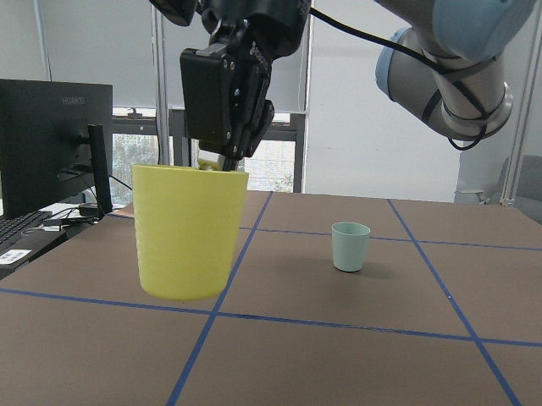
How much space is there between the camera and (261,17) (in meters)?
0.267

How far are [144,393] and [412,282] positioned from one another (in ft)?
1.704

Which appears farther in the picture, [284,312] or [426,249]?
[426,249]

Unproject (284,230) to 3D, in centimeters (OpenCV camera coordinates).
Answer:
(3.3, 6.6, 99.8)

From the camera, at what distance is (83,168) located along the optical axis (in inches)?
45.51

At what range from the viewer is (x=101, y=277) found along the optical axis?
723mm

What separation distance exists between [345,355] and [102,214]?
0.891 meters

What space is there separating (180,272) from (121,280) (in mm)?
512

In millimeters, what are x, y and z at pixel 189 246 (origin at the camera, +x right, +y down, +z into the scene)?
(-52, 27, 251)

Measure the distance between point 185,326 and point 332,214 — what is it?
2.127ft

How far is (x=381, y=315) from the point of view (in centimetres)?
64.0

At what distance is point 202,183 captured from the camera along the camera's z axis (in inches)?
9.47

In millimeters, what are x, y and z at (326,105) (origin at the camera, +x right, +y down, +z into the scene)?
(333, -598, 2362)

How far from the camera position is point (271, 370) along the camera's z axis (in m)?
0.502

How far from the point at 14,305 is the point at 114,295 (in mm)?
148

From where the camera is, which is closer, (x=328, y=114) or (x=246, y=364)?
(x=246, y=364)

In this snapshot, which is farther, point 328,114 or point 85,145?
point 328,114

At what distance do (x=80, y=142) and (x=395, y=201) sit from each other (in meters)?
0.990

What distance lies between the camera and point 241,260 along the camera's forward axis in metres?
0.813

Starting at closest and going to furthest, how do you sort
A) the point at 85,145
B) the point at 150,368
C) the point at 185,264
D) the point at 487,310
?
the point at 185,264, the point at 150,368, the point at 487,310, the point at 85,145

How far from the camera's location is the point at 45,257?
79.1 centimetres

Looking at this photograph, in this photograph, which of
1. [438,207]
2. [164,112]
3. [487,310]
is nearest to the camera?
[487,310]

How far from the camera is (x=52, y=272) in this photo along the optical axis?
28.71 inches
